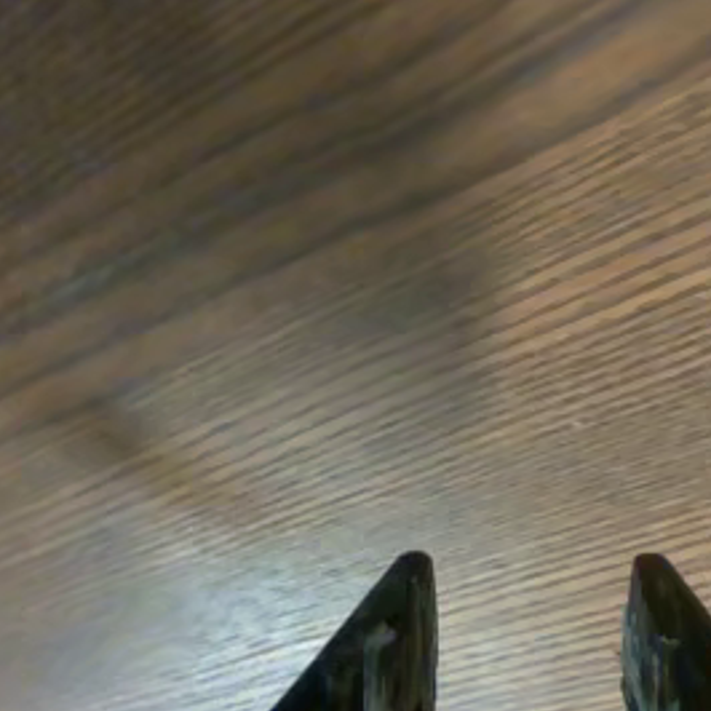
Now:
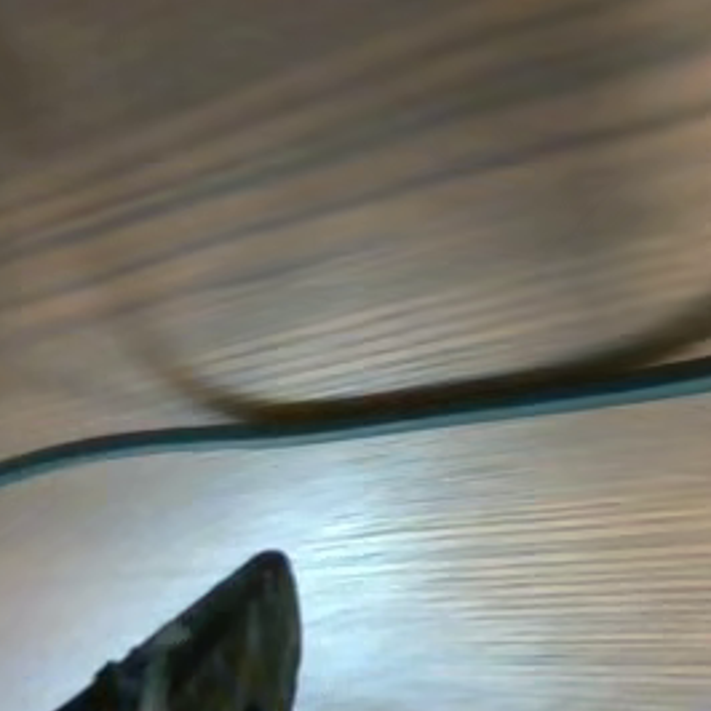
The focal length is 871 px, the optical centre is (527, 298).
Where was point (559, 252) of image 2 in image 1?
[386, 331]
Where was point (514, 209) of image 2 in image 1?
[331, 295]
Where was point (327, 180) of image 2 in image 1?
[134, 299]
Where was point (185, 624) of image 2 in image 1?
on the gripper
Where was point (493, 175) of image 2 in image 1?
[301, 264]
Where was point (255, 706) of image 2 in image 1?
on the gripper
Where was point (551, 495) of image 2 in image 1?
hidden
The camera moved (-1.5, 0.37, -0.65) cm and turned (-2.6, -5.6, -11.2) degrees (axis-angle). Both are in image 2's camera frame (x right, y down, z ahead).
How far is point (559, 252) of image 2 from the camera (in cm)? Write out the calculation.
Same point in image 1: (386, 331)
Lens distortion: small
Corrected for the turn = (386, 331) rotated by (2.6, 5.6, 11.2) degrees = (472, 272)
Disparity in x = 472 - 559 = -87 px
Pixels from centre = 472 - 527 = -55 px
Depth = (focal length × move right - pixels from centre × move ahead) / disparity = (871 × (-1.5) - (-55) × (-0.65)) / (-87) = (-1306.5 - 35.75) / (-87) = -1342.25 / (-87) = 15.4 cm
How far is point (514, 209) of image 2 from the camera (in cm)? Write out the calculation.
Same point in image 1: (331, 295)
Lens distortion: small
Corrected for the turn = (331, 295) rotated by (2.6, 5.6, 11.2) degrees = (426, 227)
Disparity in x = 426 - 514 = -88 px
Pixels from centre = 426 - 527 = -101 px
Depth = (focal length × move right - pixels from centre × move ahead) / disparity = (871 × (-1.5) - (-101) × (-0.65)) / (-88) = (-1306.5 - 65.65) / (-88) = -1372.15 / (-88) = 15.6 cm
